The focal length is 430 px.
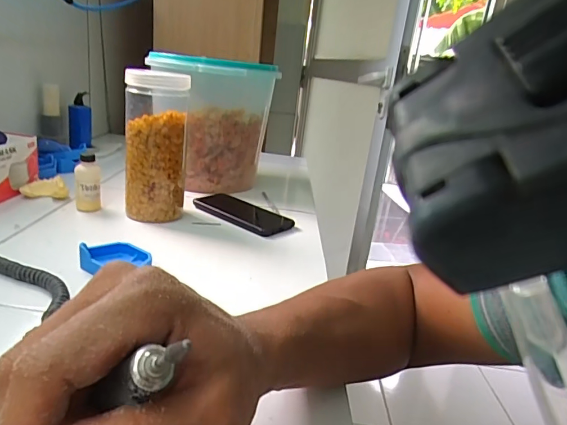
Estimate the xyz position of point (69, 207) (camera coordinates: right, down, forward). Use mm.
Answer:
(-339, -8, 658)

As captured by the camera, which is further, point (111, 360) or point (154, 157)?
point (154, 157)

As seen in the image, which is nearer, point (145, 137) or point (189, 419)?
point (189, 419)

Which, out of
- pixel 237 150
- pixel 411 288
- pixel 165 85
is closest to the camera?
pixel 411 288

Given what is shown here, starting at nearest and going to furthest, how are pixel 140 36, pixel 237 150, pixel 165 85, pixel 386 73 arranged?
pixel 165 85 → pixel 237 150 → pixel 140 36 → pixel 386 73

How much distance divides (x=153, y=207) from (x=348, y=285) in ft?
1.17

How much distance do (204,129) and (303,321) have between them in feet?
1.79

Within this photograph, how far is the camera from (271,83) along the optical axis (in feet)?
2.59

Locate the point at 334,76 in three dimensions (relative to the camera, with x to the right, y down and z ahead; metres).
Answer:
(0.201, -0.546, 1.764)

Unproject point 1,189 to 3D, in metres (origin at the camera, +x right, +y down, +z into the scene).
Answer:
(-0.430, -0.035, 0.625)

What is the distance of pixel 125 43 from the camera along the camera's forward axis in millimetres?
1131

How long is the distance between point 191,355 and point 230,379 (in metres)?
0.02

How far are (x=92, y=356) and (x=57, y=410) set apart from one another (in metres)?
0.02

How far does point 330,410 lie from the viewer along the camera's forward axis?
325 millimetres

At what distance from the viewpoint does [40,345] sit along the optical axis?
0.14 m

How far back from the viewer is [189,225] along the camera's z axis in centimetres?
63.4

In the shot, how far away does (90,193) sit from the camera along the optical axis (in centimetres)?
62.5

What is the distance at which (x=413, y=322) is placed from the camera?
0.38 m

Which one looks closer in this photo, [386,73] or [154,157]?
[154,157]

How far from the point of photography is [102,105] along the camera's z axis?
1183 millimetres

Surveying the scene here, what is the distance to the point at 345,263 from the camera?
163.4 cm

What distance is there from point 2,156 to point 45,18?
44.2 cm

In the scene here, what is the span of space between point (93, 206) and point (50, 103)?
0.37 metres
